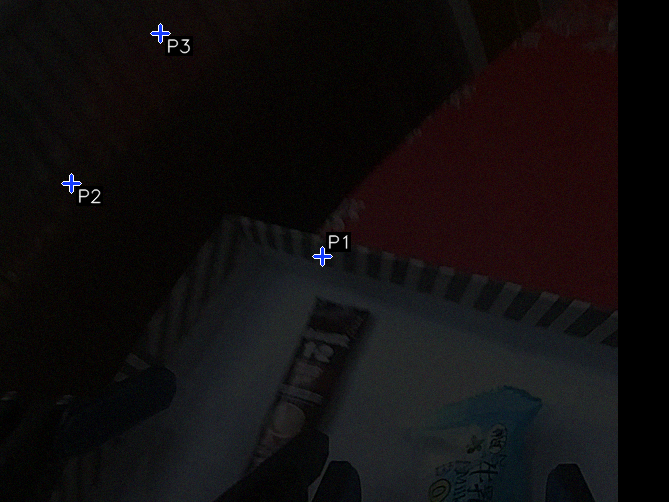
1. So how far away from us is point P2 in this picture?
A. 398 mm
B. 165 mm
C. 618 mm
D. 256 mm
A
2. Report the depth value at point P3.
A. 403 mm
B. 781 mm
A
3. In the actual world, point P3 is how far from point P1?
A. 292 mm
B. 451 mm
A
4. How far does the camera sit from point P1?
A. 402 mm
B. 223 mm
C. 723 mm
B
